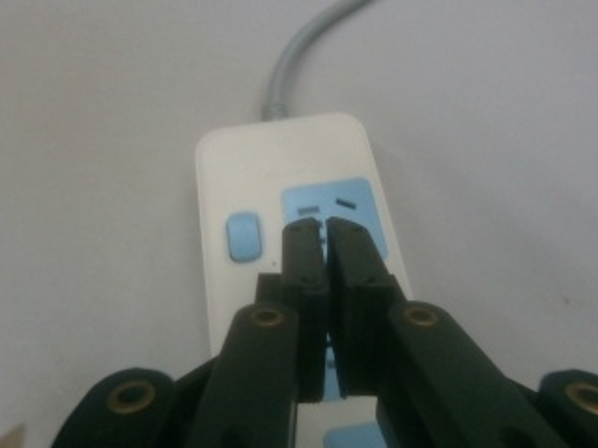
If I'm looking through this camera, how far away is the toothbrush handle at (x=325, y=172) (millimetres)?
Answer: Not found
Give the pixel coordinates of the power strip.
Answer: (x=292, y=159)
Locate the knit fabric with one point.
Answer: Not found
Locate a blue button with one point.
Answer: (x=245, y=234)
